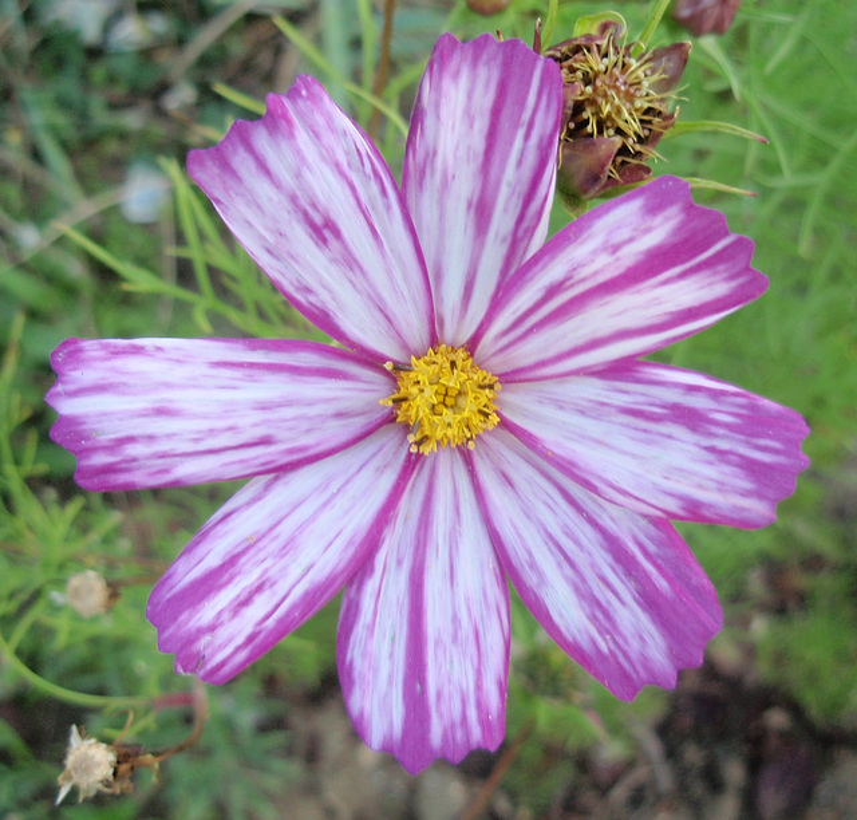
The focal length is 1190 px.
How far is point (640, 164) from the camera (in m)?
0.12
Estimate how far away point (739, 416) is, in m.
0.11
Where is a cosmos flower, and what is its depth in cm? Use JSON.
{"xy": [439, 410], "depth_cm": 12.4}
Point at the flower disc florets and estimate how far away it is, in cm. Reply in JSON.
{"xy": [443, 398], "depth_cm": 12.4}
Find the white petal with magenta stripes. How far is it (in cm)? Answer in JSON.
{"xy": [208, 406], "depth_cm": 11.2}
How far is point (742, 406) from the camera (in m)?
0.11
